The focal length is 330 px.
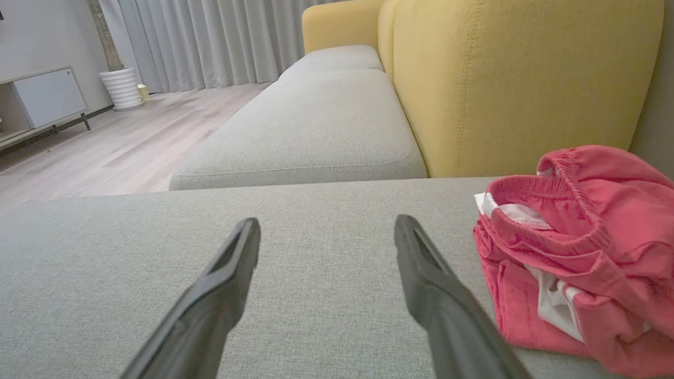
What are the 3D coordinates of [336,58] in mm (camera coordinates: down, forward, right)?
(-804, 2075, -4)

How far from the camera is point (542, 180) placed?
0.903 feet

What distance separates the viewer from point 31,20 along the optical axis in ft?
8.107

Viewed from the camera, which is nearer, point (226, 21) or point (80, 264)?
point (80, 264)

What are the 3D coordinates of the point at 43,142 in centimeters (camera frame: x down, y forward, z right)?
(-36.2, 242.1, -224.9)

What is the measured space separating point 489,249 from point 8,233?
25.41 inches

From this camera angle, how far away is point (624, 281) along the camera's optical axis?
7.28 inches

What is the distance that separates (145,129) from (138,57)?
192.7cm

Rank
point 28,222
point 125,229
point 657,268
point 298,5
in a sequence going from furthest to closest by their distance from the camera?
point 298,5 → point 28,222 → point 125,229 → point 657,268

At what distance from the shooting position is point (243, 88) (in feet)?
11.700

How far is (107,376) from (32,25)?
347.9 cm

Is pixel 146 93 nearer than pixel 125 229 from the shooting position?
No

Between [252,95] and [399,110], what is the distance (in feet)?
8.427

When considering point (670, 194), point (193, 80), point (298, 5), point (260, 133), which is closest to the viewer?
point (670, 194)

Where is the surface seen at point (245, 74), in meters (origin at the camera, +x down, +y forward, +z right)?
(-1.317, 3.806, -1.043)

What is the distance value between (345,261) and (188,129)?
2.331 metres

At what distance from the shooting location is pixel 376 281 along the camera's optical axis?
0.296 meters

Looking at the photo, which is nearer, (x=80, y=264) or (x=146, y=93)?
(x=80, y=264)

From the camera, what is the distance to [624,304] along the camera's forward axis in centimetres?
18.8

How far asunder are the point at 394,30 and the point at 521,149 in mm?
1059

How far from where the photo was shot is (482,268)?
11.88 inches

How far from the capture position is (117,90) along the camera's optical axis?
10.300ft

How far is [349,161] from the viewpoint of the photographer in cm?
66.8
